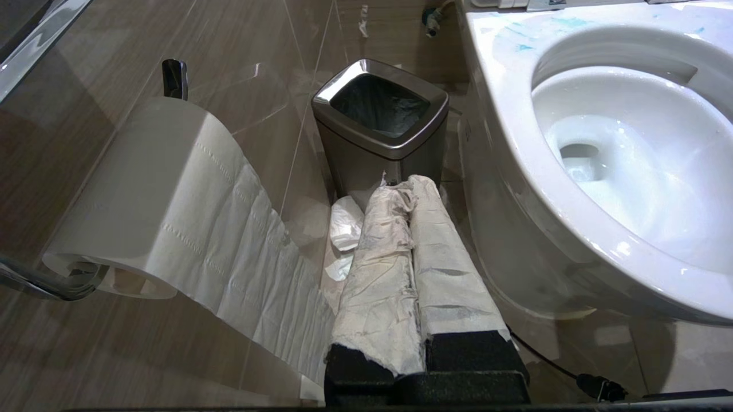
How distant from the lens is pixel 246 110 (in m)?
0.457

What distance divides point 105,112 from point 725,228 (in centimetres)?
64.5

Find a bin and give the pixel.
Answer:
(381, 129)

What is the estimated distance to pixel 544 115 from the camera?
22.66 inches

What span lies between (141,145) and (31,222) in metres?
0.083

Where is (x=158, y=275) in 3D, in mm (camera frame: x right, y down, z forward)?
(-98, 31, 177)

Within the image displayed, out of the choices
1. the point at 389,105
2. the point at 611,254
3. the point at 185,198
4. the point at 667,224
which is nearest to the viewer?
the point at 185,198

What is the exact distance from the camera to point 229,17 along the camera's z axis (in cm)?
41.3

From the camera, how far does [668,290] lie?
12.41 inches

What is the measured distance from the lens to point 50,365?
0.218 metres

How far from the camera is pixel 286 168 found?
603 millimetres

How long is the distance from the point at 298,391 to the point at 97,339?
0.489 meters

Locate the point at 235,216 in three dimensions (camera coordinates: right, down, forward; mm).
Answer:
(-86, 3, 248)

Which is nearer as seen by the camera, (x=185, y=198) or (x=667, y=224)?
(x=185, y=198)

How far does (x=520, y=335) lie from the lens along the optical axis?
697 millimetres

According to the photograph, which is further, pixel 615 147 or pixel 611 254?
pixel 615 147

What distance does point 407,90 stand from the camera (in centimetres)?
69.3

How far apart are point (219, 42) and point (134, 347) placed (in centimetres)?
30.4
